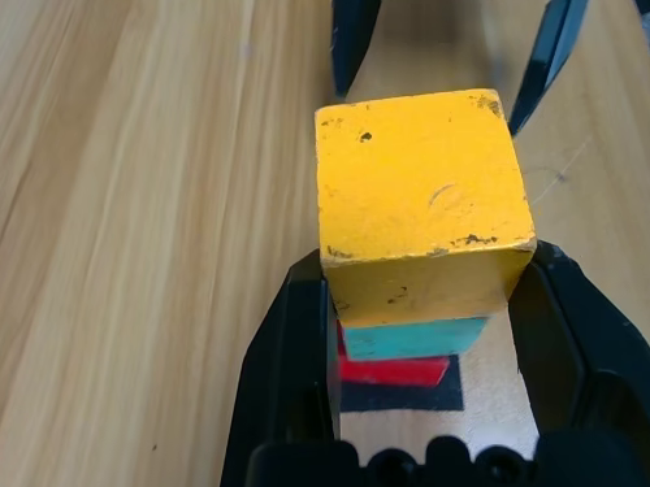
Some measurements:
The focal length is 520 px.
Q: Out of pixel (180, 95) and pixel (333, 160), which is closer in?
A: Should be pixel (333, 160).
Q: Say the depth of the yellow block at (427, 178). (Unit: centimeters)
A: It's about 10.4 centimetres away.
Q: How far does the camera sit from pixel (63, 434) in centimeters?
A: The depth is 20.6 centimetres.
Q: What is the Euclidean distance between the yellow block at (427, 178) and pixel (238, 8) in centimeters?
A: Estimated: 25.4 centimetres.
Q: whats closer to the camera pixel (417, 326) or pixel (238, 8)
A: Pixel (417, 326), I think.
